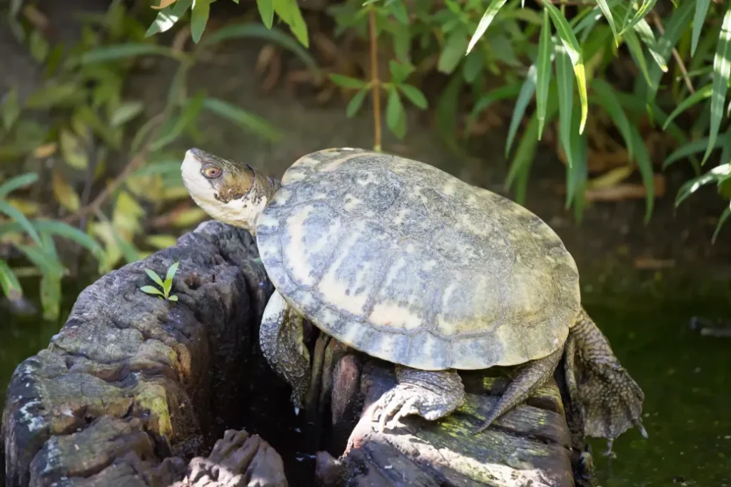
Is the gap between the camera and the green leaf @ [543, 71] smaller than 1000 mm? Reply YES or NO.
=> YES
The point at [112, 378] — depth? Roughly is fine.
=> Around 24 in.
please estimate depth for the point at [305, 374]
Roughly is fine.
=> Depth: 27 in.
